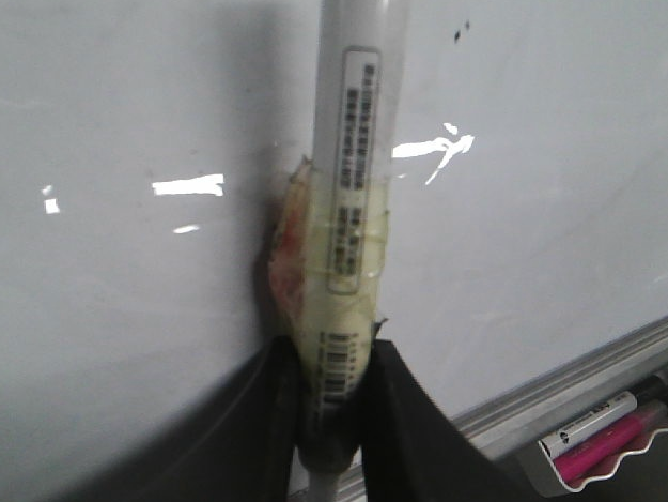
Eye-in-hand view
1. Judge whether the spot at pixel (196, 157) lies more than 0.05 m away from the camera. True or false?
true
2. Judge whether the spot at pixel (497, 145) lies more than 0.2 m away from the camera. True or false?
false
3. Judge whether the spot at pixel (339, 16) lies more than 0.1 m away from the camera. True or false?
false
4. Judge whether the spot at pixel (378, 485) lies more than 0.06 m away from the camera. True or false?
true
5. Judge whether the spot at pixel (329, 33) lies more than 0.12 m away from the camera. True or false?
false
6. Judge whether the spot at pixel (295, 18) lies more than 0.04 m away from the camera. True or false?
true
